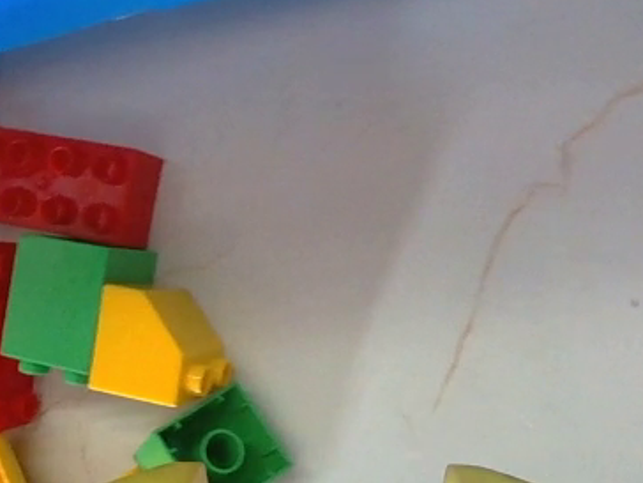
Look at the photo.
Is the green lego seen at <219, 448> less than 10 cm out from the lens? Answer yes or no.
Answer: no
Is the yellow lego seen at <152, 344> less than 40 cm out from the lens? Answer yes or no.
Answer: yes
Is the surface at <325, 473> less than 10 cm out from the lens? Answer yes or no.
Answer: no
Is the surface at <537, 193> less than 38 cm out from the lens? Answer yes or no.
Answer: yes
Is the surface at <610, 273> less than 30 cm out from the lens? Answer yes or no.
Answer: yes
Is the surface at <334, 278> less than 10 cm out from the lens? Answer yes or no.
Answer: no
